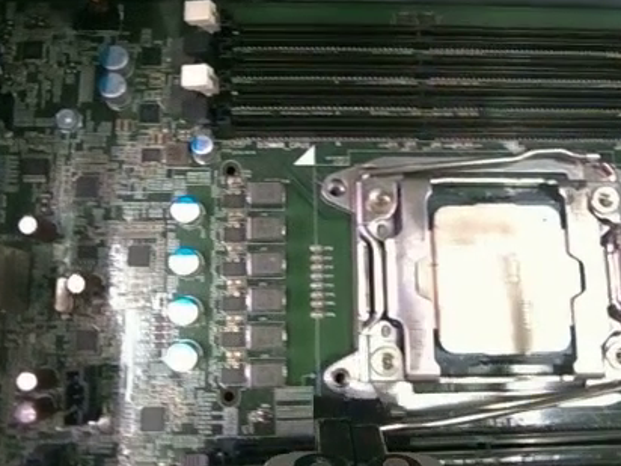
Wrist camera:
> So how far away from us is the spot at x=573, y=33 in this picture?
193 millimeters
> So how far away from us is the spot at x=445, y=12 in this picture?
195 millimeters
> So how far away from us is the spot at x=213, y=328 in this picture?
179 millimeters
> So how far away from us is the spot at x=50, y=220 in this picture?
180 millimeters
> So how far away from us is the spot at x=460, y=245 in this picture?
178 millimeters
> So how far away from us is the spot at x=315, y=174 in this picture?
187 millimeters
> Please tell me the depth of the spot at x=252, y=186 as seen from the camera.
178 millimeters
> Give me the direct distance from the spot at x=213, y=328 to the spot at x=445, y=12.
127 millimeters
